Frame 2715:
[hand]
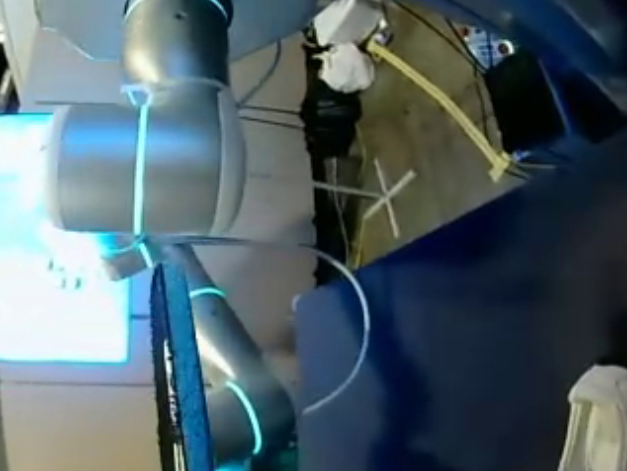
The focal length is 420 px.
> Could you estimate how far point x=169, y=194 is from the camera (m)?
about 0.33 m
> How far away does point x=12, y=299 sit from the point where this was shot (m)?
about 1.35 m
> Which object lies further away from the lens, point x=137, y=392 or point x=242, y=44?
point x=137, y=392
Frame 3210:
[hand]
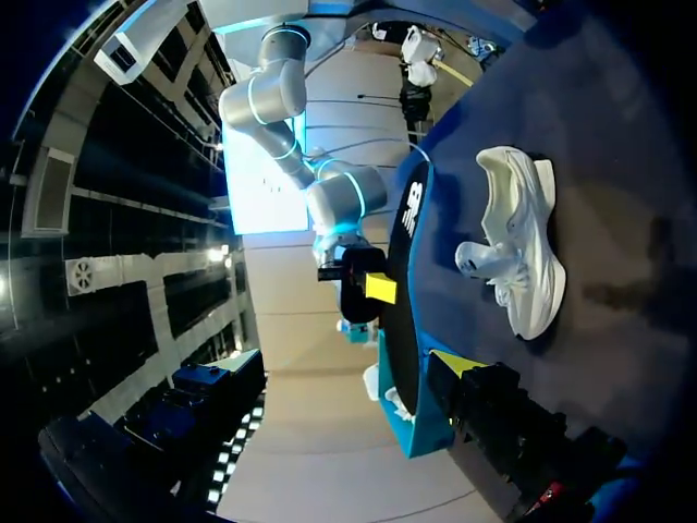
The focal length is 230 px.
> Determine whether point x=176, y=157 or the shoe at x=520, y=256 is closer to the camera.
the shoe at x=520, y=256
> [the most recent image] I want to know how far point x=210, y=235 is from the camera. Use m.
about 4.92 m
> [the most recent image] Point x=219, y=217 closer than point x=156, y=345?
nope
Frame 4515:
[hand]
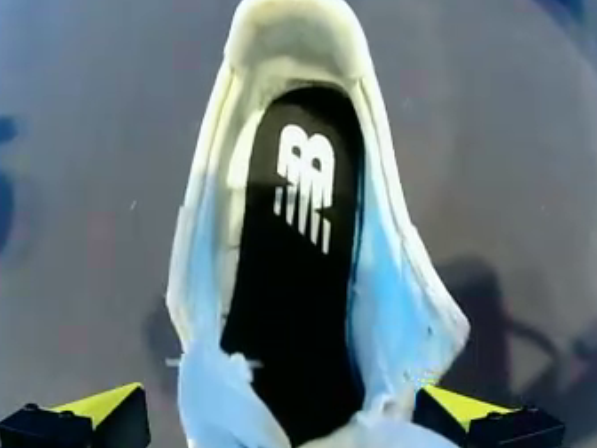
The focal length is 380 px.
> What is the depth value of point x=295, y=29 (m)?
about 0.12 m
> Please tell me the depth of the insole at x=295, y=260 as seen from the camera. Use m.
about 0.17 m
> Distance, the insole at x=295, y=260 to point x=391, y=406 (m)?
about 0.08 m
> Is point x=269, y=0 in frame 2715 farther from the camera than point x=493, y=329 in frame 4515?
yep
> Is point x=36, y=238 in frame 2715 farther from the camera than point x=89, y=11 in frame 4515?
yep
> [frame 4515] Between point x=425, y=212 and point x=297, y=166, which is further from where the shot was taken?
point x=425, y=212
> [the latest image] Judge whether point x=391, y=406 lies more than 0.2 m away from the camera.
nope
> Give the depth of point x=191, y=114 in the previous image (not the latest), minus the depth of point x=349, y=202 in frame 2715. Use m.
0.92 m
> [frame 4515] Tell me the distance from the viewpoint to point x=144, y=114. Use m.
about 0.23 m
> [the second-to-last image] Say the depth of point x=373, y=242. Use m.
about 2.41 m
